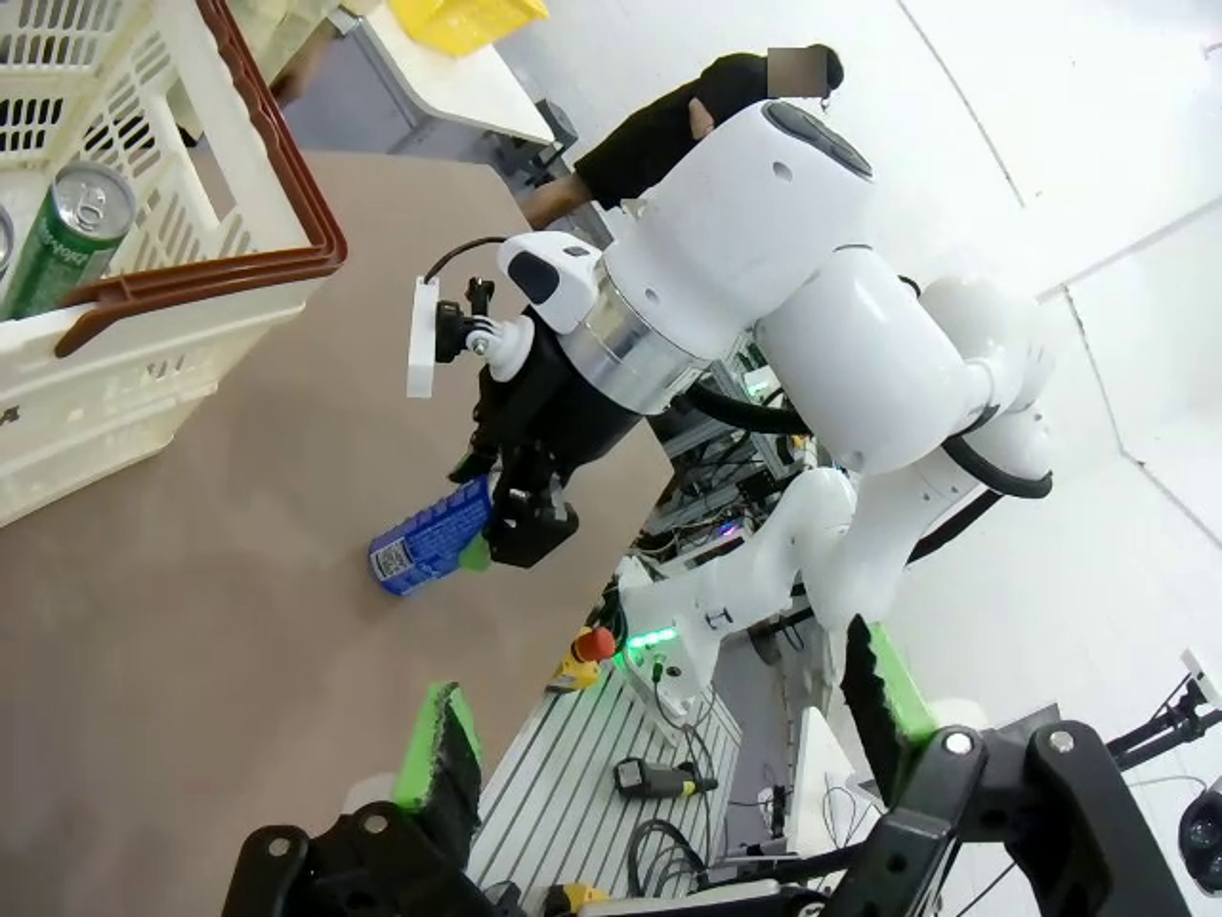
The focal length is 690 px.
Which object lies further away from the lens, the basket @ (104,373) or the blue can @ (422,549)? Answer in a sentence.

Seen from the camera, of the basket @ (104,373) and the blue can @ (422,549) the further one is the blue can.

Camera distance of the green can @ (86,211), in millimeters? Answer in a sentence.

The distance from the camera to the green can @ (86,211) is 245 mm.

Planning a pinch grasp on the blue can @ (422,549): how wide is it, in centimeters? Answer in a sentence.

The blue can @ (422,549) has a width of 4.9 cm.

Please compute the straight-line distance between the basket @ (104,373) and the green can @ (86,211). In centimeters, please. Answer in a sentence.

Taking depth into account, the basket @ (104,373) and the green can @ (86,211) are 10.4 cm apart.

